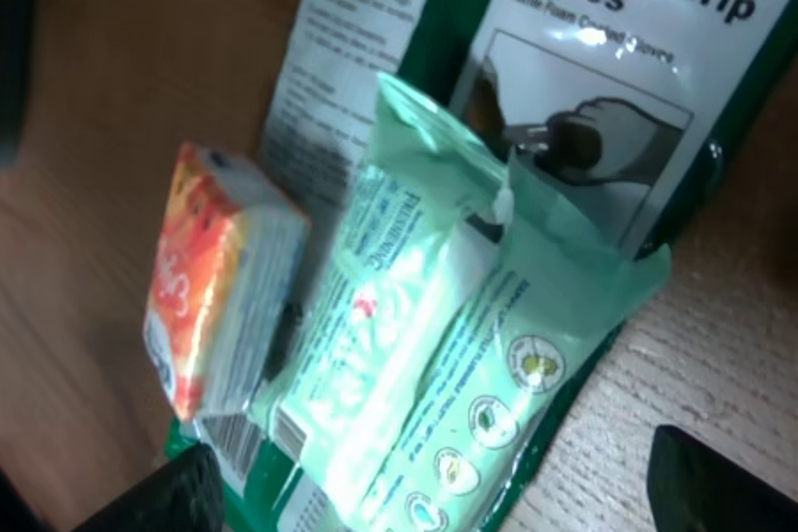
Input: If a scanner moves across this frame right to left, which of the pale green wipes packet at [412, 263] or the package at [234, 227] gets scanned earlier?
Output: the pale green wipes packet
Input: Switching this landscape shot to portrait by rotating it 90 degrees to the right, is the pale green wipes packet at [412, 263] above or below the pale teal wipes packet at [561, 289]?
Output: above
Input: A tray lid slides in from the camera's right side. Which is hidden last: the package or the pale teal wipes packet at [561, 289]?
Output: the package
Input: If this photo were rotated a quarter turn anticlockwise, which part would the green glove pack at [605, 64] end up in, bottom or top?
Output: top
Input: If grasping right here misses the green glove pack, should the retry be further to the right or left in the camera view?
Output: right
